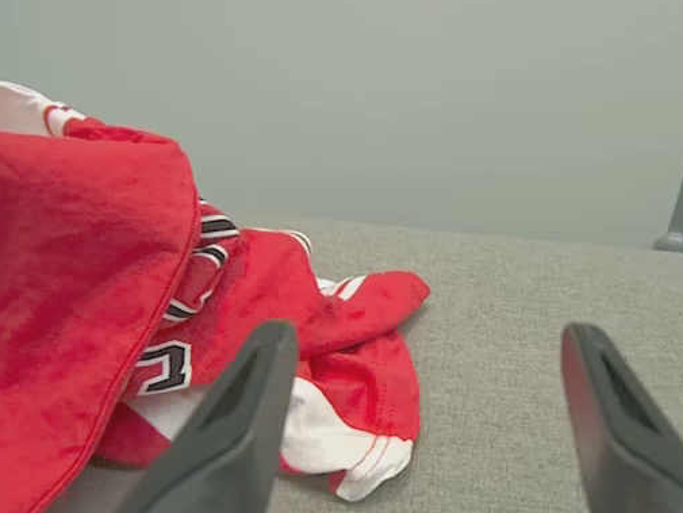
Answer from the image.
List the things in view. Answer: Crumpled fabric, gripper fingers, grey surface, plain wall
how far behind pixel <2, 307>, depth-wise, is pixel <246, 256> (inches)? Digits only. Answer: 2.1
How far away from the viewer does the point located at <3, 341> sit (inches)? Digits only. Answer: 9.8
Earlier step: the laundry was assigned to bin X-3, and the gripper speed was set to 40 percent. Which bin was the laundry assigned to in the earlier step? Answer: Bin X-3
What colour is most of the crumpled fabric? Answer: Most of the fabric is red.
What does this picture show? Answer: A crumpled pile of red fabric with white and black trim lies on a grey textured surface in front of a plain wall, with two gripper fingers in the foreground.
